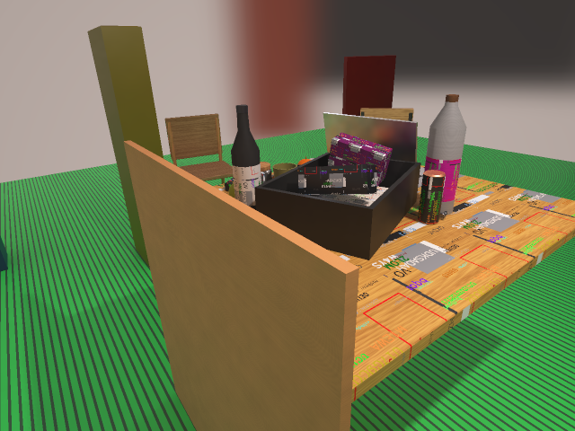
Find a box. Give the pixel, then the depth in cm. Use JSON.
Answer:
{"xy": [338, 180], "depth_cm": 88.6}

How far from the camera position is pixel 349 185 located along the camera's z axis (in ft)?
2.856

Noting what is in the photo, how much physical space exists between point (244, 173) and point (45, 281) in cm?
200.6

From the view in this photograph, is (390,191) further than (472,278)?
Yes

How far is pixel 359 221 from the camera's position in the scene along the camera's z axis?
762mm

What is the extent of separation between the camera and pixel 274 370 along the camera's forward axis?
600 mm

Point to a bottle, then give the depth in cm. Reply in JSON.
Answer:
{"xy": [446, 148], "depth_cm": 92.0}

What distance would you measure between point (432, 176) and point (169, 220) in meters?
0.655

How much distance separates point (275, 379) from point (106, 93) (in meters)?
2.056

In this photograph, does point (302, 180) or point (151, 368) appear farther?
point (151, 368)

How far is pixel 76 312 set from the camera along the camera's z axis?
6.490 feet

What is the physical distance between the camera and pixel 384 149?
1018mm

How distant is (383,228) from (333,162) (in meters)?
0.325

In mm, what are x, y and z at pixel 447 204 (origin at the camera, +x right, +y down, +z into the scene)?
(434, -30, 980)

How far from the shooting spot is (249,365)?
0.692 meters

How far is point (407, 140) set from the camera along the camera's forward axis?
1098 millimetres

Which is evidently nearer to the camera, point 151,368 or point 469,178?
point 469,178

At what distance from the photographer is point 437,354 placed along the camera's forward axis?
162.9cm

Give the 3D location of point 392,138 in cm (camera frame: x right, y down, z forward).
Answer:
(32.8, -24.1, 113.4)
